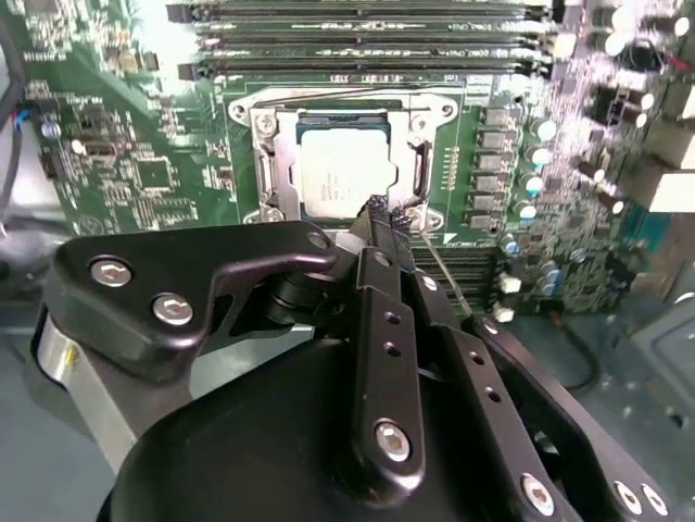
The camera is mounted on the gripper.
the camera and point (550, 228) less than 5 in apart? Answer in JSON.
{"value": false}
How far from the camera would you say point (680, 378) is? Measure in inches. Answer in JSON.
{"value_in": 6.9}
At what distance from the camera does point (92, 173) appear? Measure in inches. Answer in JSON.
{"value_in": 8.2}
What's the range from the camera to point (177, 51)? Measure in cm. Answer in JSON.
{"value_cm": 18.1}
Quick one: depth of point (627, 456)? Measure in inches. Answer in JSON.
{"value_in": 3.5}
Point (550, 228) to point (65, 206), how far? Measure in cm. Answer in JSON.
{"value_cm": 25.0}
